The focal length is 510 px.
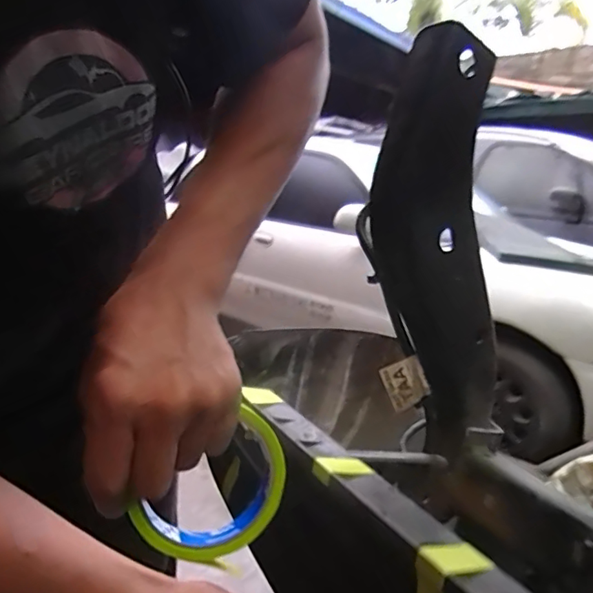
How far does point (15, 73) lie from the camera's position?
18.9cm

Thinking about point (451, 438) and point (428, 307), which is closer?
point (428, 307)

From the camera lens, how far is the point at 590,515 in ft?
1.29

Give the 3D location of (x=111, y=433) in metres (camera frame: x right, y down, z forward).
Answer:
(-0.090, 0.067, 0.248)

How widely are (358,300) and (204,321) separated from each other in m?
2.22

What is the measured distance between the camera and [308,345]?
0.64m

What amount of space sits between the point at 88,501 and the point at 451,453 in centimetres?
31.7

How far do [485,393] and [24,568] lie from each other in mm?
387

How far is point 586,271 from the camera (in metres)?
2.08

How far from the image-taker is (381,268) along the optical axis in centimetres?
42.3

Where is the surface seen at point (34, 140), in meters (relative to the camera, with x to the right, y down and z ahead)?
(-0.104, -0.062, 0.202)

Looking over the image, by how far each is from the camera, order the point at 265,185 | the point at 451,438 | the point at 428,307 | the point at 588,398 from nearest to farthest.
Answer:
the point at 265,185 → the point at 428,307 → the point at 451,438 → the point at 588,398

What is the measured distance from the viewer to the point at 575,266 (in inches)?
83.13

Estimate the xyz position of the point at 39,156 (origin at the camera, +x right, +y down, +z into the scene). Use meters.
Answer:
(-0.104, -0.057, 0.206)

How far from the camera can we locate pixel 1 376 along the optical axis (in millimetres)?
390

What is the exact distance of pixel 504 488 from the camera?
1.436 feet

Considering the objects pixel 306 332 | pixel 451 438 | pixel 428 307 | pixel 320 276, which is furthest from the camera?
pixel 320 276

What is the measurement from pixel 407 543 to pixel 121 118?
253 millimetres

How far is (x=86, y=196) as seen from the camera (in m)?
0.24

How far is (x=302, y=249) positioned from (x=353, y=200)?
408 millimetres

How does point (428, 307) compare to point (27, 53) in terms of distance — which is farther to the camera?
point (428, 307)

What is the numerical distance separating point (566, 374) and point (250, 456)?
1.72 metres
